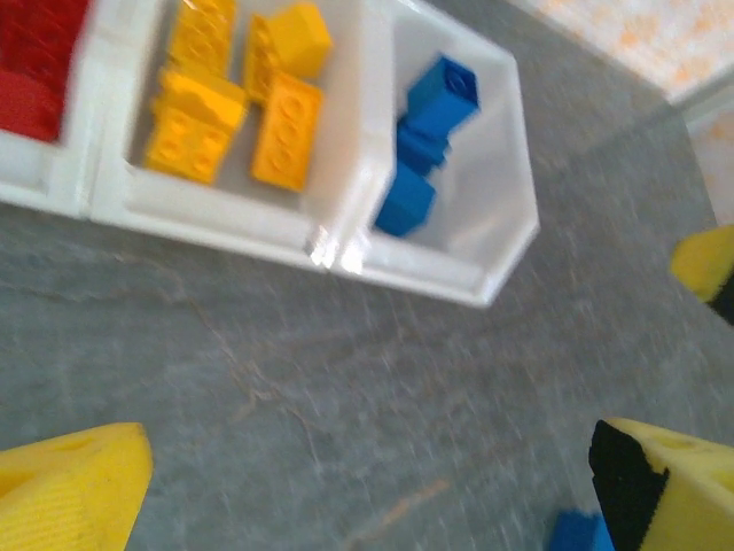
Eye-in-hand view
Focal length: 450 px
Give me the depth of the spot at pixel (87, 336).
Answer:
It's roughly 21.0 cm from the lens.
Which one is closer to the lens, the spot at pixel (273, 155) or the spot at pixel (653, 529), in this image?
Answer:
The spot at pixel (653, 529) is closer.
Compare the depth of the spot at pixel (594, 464) and the spot at pixel (559, 442); which is closer to the camera?
Answer:
Looks like the spot at pixel (594, 464).
